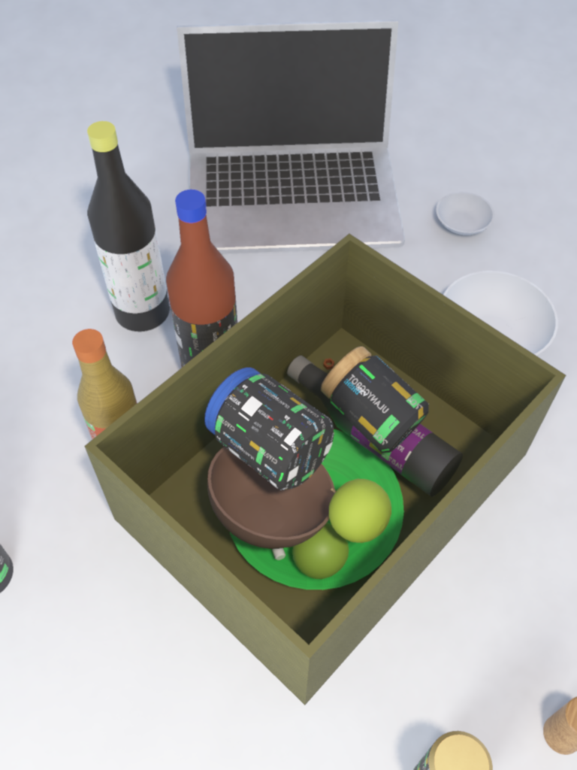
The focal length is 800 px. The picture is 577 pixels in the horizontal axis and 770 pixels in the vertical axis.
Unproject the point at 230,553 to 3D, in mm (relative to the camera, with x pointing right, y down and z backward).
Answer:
(-66, 189, -906)

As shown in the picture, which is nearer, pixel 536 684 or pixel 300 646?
pixel 300 646

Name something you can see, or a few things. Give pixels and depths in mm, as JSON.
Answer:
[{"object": "bottle", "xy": [198, 282], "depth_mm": 860}]

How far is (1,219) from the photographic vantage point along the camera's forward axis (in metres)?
1.205

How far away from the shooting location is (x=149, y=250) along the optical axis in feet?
3.217

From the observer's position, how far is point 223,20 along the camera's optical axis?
1.501m

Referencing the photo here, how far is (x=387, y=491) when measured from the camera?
0.931 metres

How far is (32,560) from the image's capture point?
90.3cm

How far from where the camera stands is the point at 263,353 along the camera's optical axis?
0.952 metres

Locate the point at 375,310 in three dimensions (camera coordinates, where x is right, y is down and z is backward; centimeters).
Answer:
(10.9, -9.3, -100.5)

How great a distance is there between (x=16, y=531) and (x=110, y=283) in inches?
12.73

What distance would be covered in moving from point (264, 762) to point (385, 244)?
2.323 ft

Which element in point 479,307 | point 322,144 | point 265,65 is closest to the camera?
point 479,307

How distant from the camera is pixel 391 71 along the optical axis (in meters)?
1.201

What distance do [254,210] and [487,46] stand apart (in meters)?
0.602

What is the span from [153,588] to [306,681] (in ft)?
0.741

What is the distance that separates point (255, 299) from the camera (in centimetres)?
111.9
